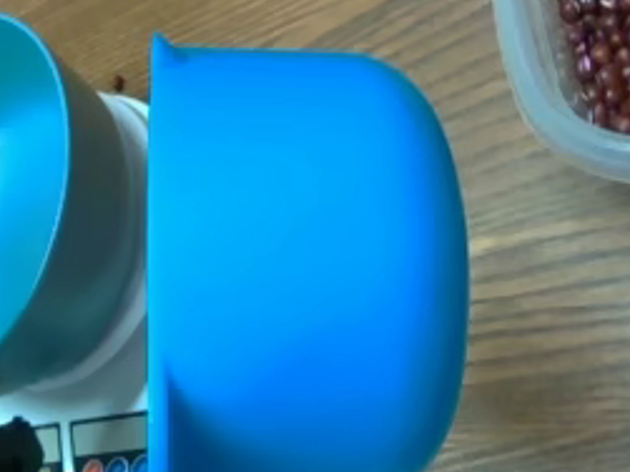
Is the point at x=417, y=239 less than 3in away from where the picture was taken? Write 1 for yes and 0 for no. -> 0
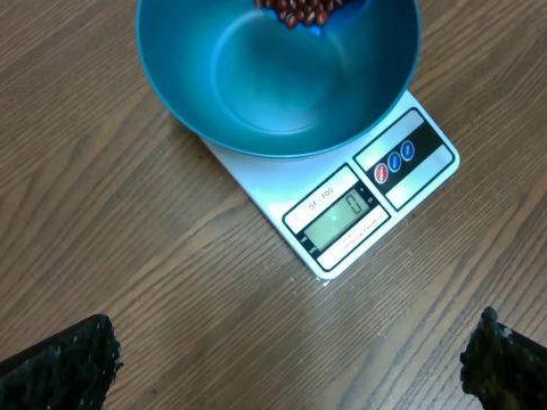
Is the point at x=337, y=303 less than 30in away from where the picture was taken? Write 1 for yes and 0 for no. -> 1
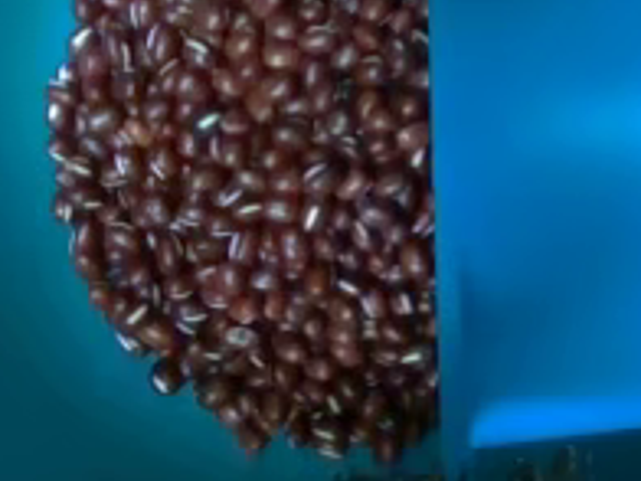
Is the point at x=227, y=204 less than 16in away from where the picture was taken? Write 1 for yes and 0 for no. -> 1
